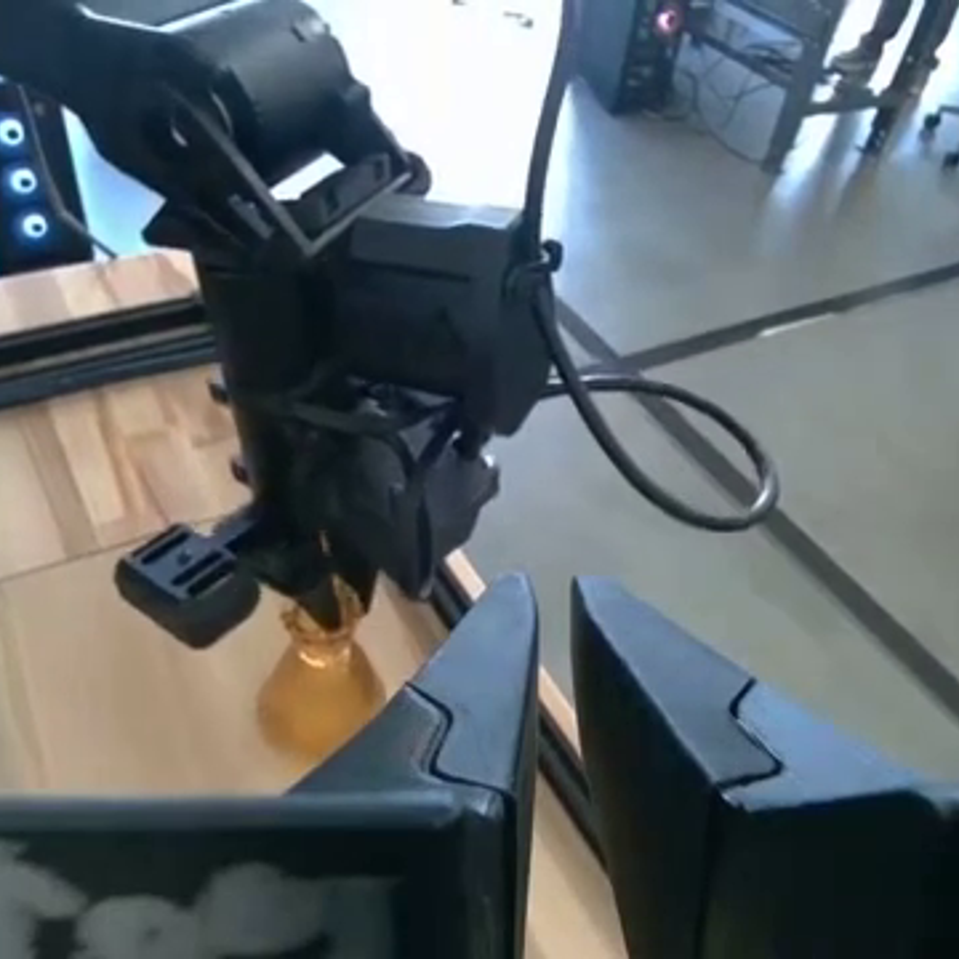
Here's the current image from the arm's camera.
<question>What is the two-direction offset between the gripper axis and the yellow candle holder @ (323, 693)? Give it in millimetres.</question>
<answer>Move 102 millimetres left and 226 millimetres down.</answer>
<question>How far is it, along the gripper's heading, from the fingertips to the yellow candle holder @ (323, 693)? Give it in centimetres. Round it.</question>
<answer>31 centimetres more.</answer>
